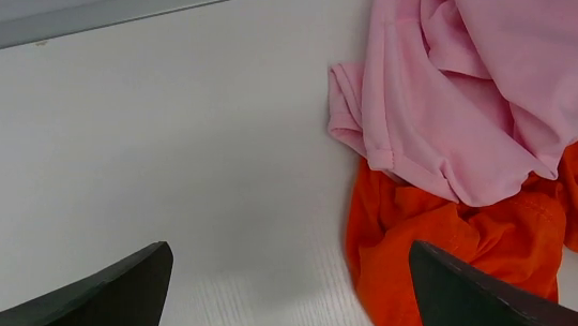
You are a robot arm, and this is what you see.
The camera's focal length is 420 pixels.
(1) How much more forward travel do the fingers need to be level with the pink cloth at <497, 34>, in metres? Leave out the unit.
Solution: 0.187
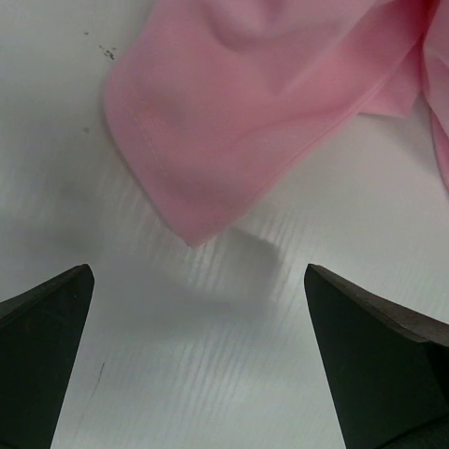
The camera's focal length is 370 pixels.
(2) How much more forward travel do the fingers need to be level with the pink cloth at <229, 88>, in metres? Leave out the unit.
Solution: 0.068
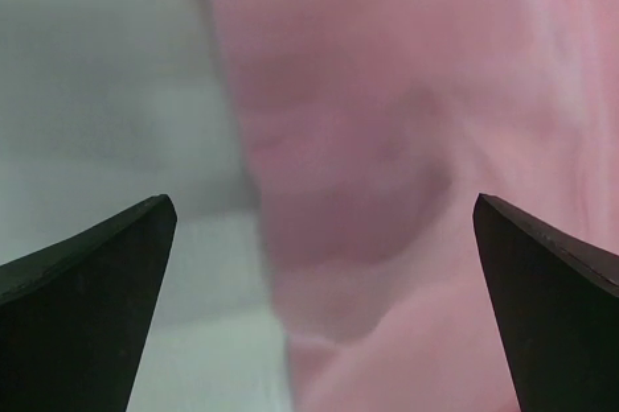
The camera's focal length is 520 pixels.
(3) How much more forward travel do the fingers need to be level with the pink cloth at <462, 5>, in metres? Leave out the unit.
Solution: 0.056
